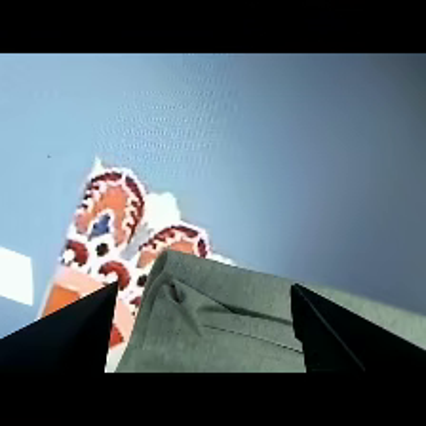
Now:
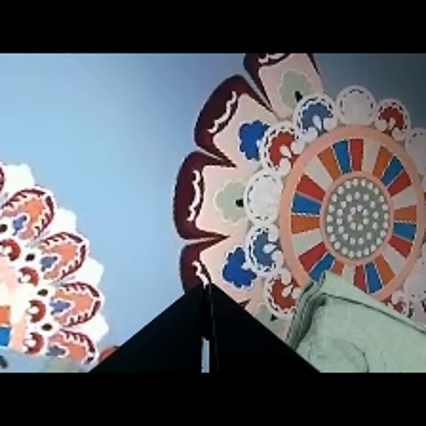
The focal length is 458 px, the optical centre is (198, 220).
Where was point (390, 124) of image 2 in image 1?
out of view
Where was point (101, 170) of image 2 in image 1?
[269, 194]
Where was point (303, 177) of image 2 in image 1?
out of view
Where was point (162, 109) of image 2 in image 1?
[353, 110]
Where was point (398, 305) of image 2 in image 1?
out of view
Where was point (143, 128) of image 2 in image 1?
[327, 136]
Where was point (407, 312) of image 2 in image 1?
out of view
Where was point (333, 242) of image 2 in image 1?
out of view
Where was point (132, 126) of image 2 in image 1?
[312, 133]
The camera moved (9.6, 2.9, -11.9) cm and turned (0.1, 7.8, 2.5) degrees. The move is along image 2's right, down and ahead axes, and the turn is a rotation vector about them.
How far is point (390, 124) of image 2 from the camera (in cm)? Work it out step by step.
Match in image 1: out of view, so can't triangulate
Depth by eye ≈ 55.4 cm
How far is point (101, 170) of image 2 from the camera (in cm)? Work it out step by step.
Match in image 1: (269, 194)
Lens distortion: small
Without the rotation = (269, 194) rotated by (-0.1, -7.8, -2.5) degrees = (205, 193)
Shift in x = 205 - 101 = 104 px
Pixels from centre = 205 - 198 = 7 px
Depth = (focal length × move right - pixels from centre × move ahead) / shift = (458 × 9.6 - 7 × (-11.9)) / 104 = (4396.8 - (-83.3)) / 104 = 4480.1 / 104 = 43.1 cm
